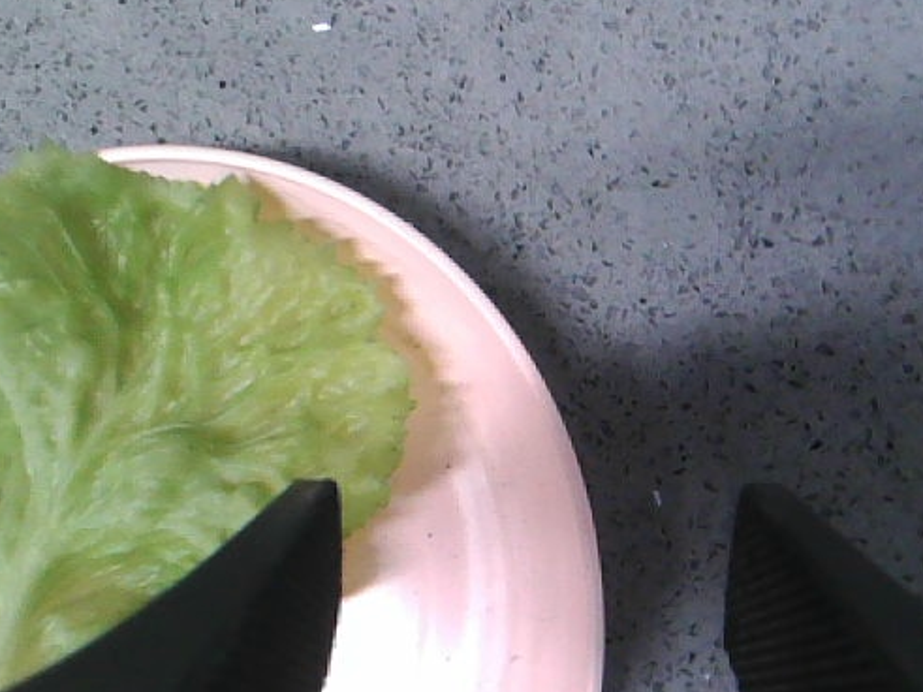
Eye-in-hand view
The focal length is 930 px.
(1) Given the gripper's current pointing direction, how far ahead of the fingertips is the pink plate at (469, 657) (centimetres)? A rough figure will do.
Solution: 6 cm
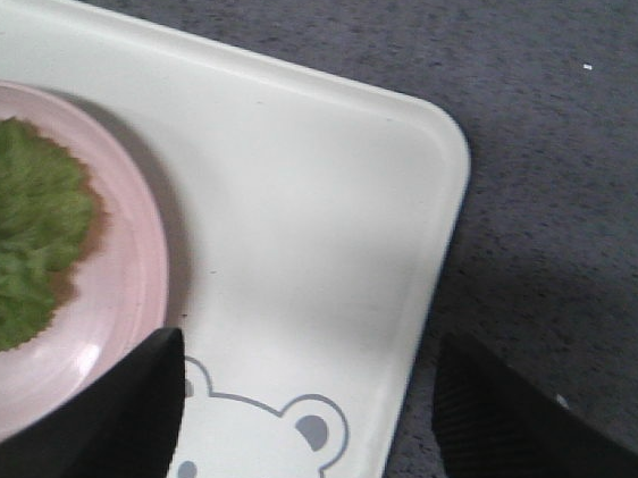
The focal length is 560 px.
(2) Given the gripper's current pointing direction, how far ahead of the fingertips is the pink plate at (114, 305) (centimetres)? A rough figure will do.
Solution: 15 cm
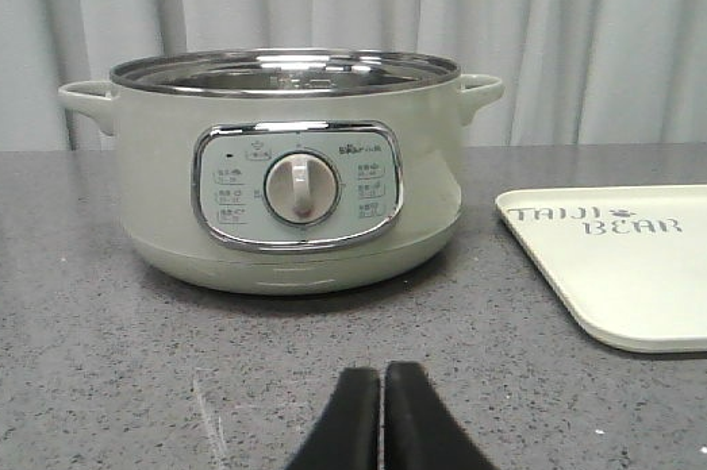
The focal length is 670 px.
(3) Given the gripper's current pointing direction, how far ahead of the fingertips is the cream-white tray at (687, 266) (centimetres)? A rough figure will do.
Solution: 32 cm
